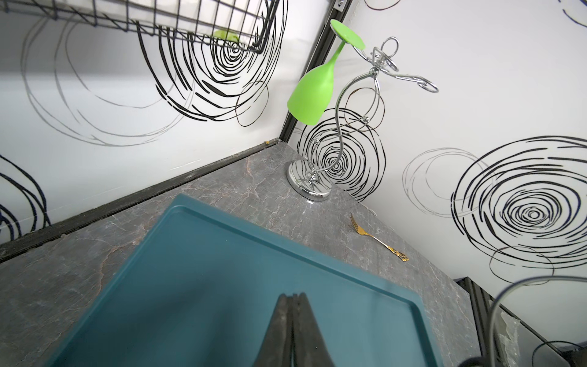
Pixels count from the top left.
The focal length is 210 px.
left or right to line up w/ the blue tray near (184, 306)? Left
In the wrist cam view, is the blue tray up or down from where the gripper points, and by how much? 11 millimetres down
The blue tray is how far from the camera? 105 millimetres
